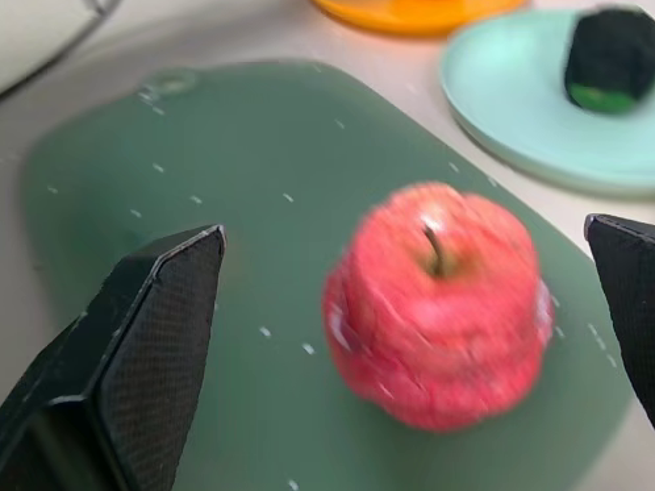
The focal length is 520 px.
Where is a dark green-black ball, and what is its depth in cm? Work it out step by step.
Location: (618, 45)
Endpoints: (605, 113), (626, 8)
Span in pixels = √((626 - 605)² + (113 - 8)²) = 107 px
Actual span ≈ 6.1 cm
Depth = focal length × actual span / span in pixels = 520 × 6.1 / 107 = 29.6 cm
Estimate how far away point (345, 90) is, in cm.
34.1
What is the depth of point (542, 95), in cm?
33.8
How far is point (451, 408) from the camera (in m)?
0.157
